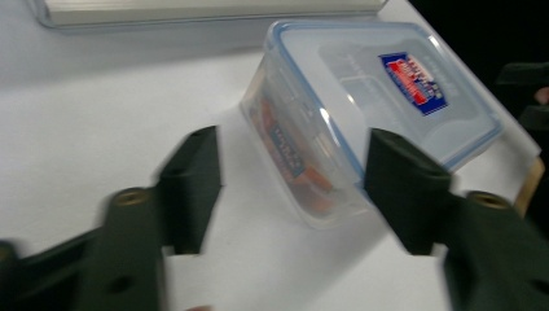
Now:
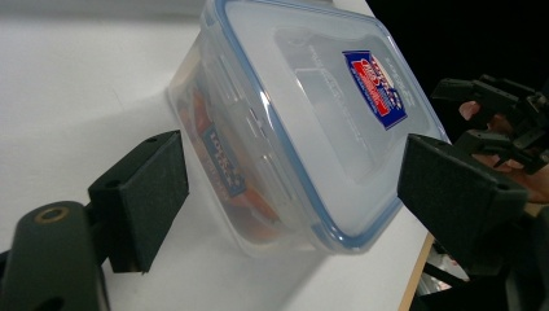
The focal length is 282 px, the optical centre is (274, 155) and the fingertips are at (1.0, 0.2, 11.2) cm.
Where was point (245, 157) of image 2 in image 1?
[302, 141]
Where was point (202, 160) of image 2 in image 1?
[270, 152]
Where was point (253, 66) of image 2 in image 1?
[302, 74]
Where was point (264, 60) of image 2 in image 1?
[312, 69]
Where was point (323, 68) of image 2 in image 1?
[360, 70]
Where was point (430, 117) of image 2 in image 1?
[480, 104]
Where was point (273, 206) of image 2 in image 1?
[327, 176]
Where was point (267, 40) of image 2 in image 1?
[313, 55]
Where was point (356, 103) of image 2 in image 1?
[393, 95]
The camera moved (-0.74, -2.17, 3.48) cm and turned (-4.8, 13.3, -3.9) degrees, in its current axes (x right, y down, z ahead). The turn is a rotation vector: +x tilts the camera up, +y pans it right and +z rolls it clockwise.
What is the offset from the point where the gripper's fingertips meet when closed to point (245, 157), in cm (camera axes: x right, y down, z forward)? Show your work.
Match in image 1: (302, 141)
Lens distortion: small
With the camera's turn undone = (302, 141) rotated by (4.8, -13.3, 3.9) degrees = (238, 117)
Shift in y = 117 - 157 = -40 px
Pixels from centre = 117 - 155 = -38 px
Depth = (focal length × move down - pixels from centre × move ahead) / shift = (282 × (-2.17) - (-38) × 3.48) / (-40) = (-611.94 - (-132.24)) / (-40) = -479.7 / (-40) = 12.0 cm
Right of the camera = (x - centre x) × depth / focal length = (245 - 274) × 12.0 / 282 = -1.2 cm
Down from the camera = (y - centre y) × depth / focal length = (157 - 155) × 12.0 / 282 = 0.1 cm
Offset = (right, down, depth) - fingertips = (-1.2, 0.1, 12.0) - (1.0, 0.2, 11.2) = (-2.2, -0.1, 0.8) cm
Would the fingertips close on that exact spot? maybe
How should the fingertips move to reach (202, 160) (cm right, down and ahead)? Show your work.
Match in image 1: (270, 152)
Lens distortion: small
With the camera's turn undone = (270, 152) rotated by (4.8, -13.3, 3.9) degrees = (204, 125)
Shift in y = 125 - 160 = -35 px
Pixels from centre = 125 - 155 = -30 px
Depth = (focal length × move down - pixels from centre × move ahead) / shift = (282 × (-2.17) - (-30) × 3.48) / (-35) = (-611.94 - (-104.4)) / (-35) = -507.54 / (-35) = 14.5 cm
Right of the camera = (x - centre x) × depth / focal length = (202 - 274) × 14.5 / 282 = -3.7 cm
Down from the camera = (y - centre y) × depth / focal length = (160 - 155) × 14.5 / 282 = 0.3 cm
Offset = (right, down, depth) - fingertips = (-3.7, 0.3, 14.5) - (1.0, 0.2, 11.2) = (-4.7, 0.1, 3.3) cm
Would the fingertips close on that exact spot? no
